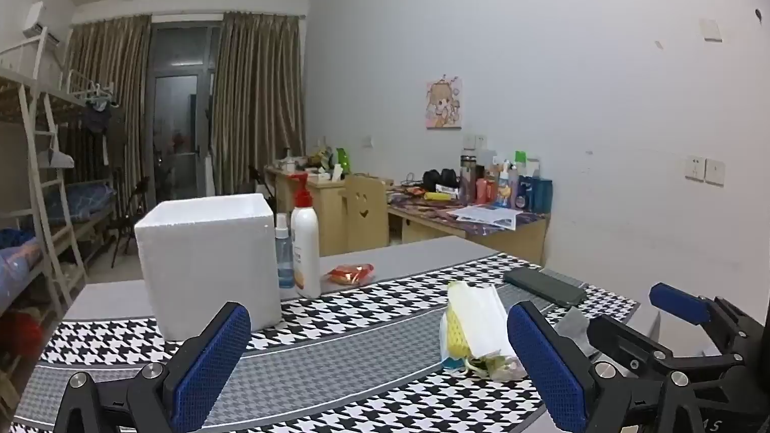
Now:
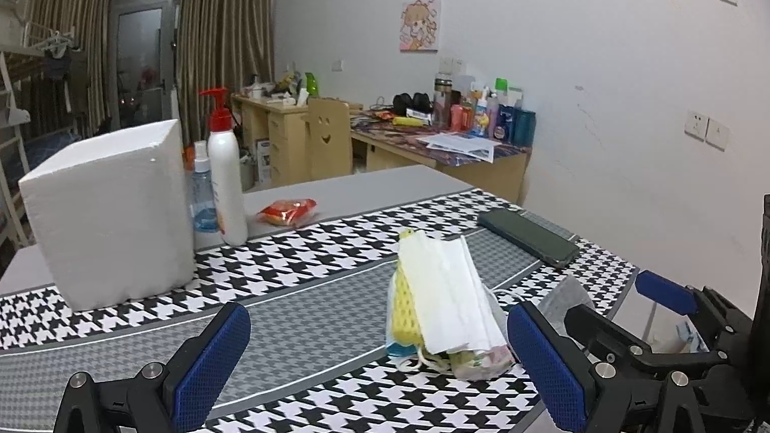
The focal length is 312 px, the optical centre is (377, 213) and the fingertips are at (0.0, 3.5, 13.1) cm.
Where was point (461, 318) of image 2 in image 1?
[494, 337]
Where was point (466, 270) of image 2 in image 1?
[496, 308]
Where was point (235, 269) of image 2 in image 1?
[315, 315]
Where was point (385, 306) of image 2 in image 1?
[438, 338]
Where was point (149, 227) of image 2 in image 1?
[256, 277]
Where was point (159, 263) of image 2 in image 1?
[255, 307]
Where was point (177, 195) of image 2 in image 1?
[272, 256]
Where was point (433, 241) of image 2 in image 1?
[472, 288]
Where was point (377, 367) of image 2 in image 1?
[436, 375]
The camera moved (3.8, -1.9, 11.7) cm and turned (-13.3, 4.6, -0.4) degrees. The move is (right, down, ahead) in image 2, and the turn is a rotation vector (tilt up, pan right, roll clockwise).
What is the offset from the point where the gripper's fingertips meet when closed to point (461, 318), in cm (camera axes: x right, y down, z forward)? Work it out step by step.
In image 1: (494, 337)
Lens distortion: too large to triangulate
Estimated depth ≈ 22.3 cm
Right of the camera ≈ 6.4 cm
Down from the camera ≈ 8.1 cm
Offset = (right, down, depth) - fingertips = (6.4, 8.1, 22.3) - (0.0, 3.5, 13.1) = (6.4, 4.6, 9.2) cm
Between the fingers? no
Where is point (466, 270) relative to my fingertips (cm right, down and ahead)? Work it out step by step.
In image 1: (496, 308)
Lens distortion: too large to triangulate
Estimated depth ≈ 26.4 cm
Right of the camera ≈ 7.8 cm
Down from the camera ≈ 5.0 cm
Offset = (right, down, depth) - fingertips = (7.8, 5.0, 26.4) - (0.0, 3.5, 13.1) = (7.8, 1.5, 13.3) cm
Between the fingers? no
